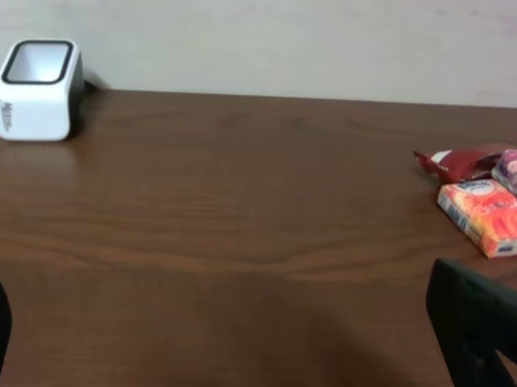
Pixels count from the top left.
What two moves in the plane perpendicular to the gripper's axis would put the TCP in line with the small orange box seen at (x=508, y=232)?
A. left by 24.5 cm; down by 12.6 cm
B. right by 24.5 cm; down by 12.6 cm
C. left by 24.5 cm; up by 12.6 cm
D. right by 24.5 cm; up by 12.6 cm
B. right by 24.5 cm; down by 12.6 cm
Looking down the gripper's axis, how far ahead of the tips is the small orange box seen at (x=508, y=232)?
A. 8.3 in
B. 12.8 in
A. 8.3 in
